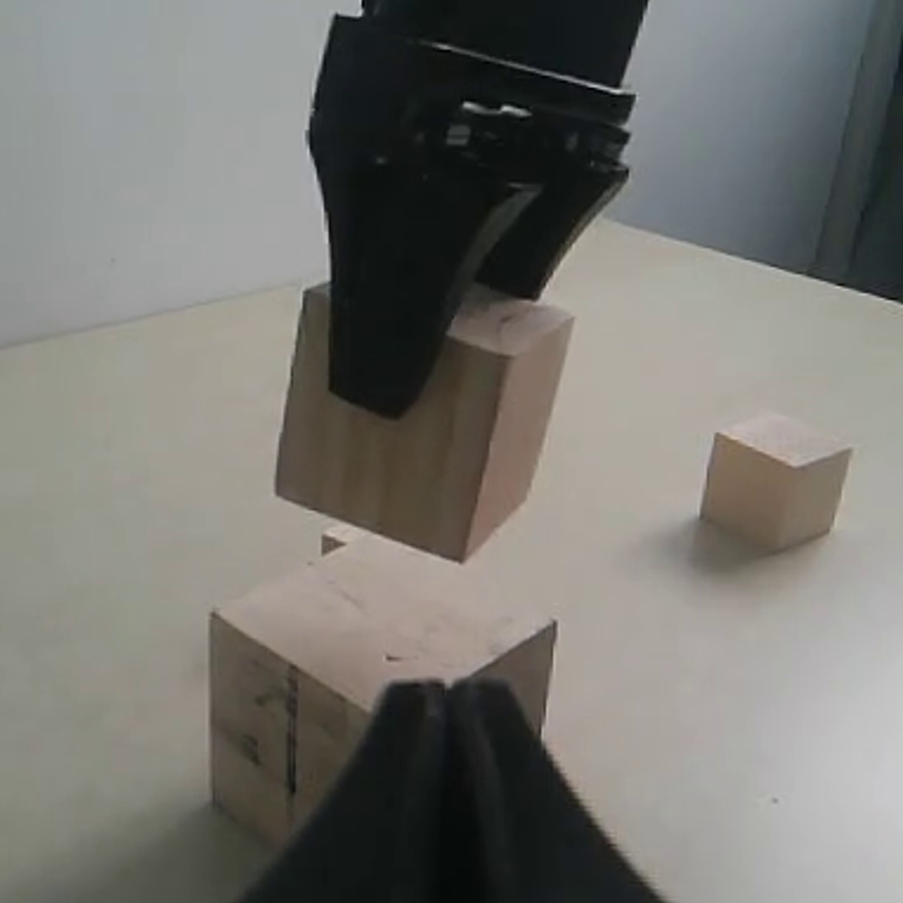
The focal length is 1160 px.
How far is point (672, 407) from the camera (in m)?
0.734
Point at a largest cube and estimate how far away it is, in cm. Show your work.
Location: (367, 648)
Edges: (209, 738), (504, 605)
Size in the image = √((504 - 209)² + (738 - 605)²) = 324 px
Actual size ≈ 10.8 cm
Distance from the camera = focal length · actual size / size in the image = 1160 · 10.8 / 324 = 38.7 cm
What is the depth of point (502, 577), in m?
0.544
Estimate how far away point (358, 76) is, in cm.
26.0
